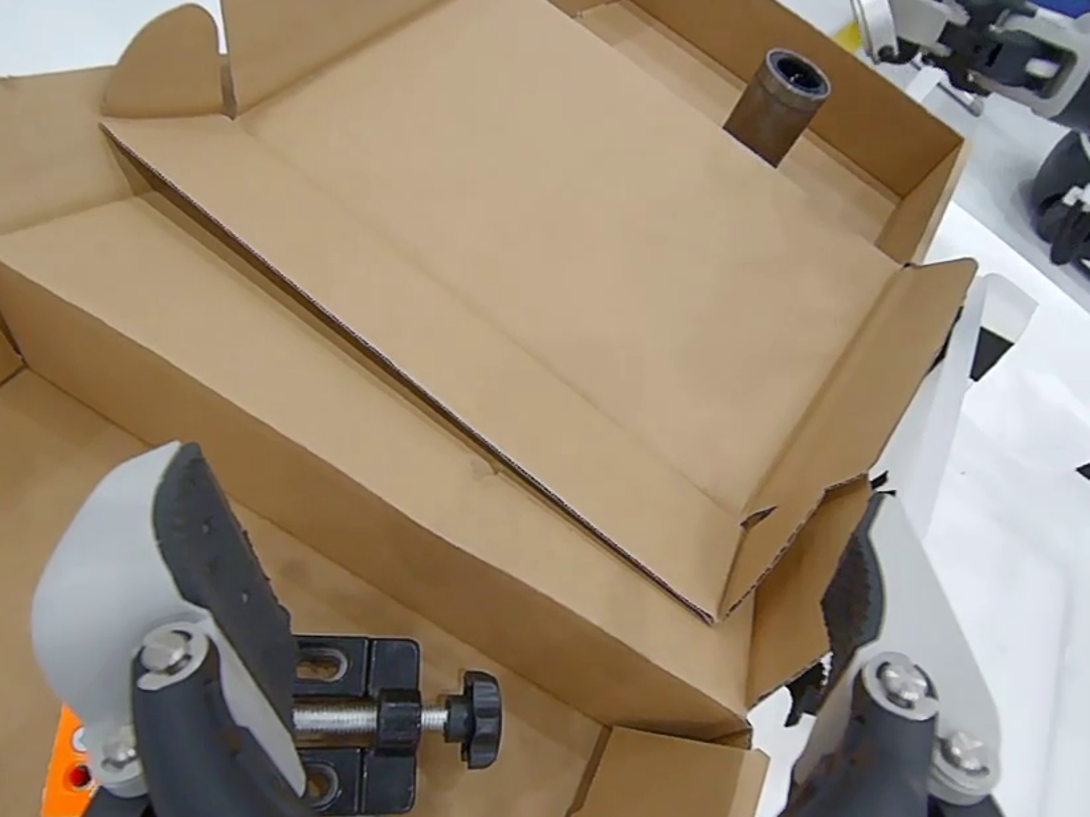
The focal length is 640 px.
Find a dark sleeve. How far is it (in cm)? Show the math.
Location: (774, 113)
Opposite edges: (747, 84), (808, 125)
Span in pixels = √((808 - 747)² + (125 - 84)²) = 73 px
True span ≈ 5.0 cm
Distance = focal length × true span / span in pixels = 640 × 5.0 / 73 = 43.8 cm
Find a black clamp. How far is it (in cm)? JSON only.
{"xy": [363, 723], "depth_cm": 20.1}
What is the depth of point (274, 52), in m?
0.295
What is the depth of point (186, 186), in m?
0.244
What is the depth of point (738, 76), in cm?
53.4
